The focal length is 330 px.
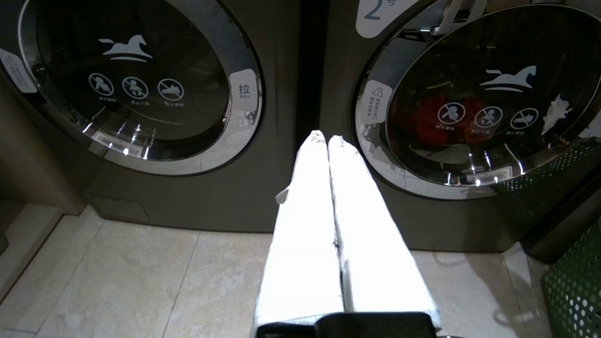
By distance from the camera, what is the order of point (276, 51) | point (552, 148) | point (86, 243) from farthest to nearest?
1. point (86, 243)
2. point (552, 148)
3. point (276, 51)

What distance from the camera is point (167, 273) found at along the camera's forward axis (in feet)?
3.470

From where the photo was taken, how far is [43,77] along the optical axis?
0.702m

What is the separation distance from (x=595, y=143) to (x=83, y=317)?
54.69 inches

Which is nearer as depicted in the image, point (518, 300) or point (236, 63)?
point (236, 63)

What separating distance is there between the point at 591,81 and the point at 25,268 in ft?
5.139

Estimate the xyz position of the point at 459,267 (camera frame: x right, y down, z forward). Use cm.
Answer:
(51.3, 32.0, 109.5)

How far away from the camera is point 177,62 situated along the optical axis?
0.671m

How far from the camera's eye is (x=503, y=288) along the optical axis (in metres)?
1.052

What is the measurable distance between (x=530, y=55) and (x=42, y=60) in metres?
0.948

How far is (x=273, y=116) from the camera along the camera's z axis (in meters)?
0.766

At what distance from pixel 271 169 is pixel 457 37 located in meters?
0.528

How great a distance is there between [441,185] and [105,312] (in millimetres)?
1015

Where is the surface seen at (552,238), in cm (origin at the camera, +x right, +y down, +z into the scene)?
(76.8, 21.4, 103.1)

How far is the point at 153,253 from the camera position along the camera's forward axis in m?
1.101

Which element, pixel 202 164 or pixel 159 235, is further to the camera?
pixel 159 235

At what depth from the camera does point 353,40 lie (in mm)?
601

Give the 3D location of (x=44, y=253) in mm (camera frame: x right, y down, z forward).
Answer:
(-849, 281, 1085)

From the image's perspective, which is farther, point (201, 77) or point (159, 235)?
point (159, 235)

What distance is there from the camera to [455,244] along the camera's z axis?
108.2cm

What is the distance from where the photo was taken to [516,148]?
0.775 metres

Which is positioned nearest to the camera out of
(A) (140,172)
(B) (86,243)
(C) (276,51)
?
(C) (276,51)

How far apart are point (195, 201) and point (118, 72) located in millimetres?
442
